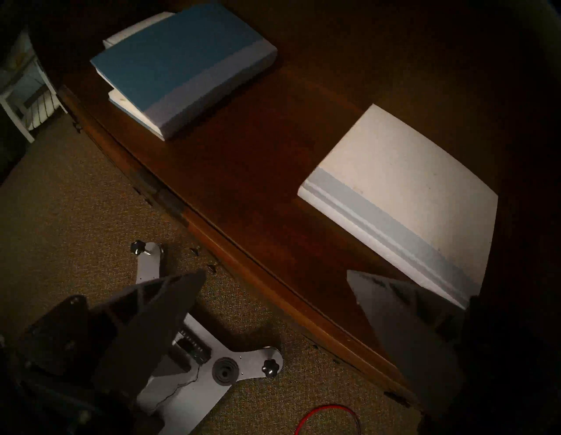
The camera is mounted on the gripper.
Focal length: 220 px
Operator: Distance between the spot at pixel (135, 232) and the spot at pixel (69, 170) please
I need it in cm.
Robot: Approximately 70 cm.
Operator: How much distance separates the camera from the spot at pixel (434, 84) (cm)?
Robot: Maybe 23 cm.
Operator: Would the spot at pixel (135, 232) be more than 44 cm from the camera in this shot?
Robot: yes
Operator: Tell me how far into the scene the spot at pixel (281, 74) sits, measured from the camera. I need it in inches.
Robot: Roughly 13 in from the viewpoint.
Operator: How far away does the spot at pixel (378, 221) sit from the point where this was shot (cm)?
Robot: Depth: 22 cm.
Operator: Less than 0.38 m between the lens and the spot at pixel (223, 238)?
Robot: yes
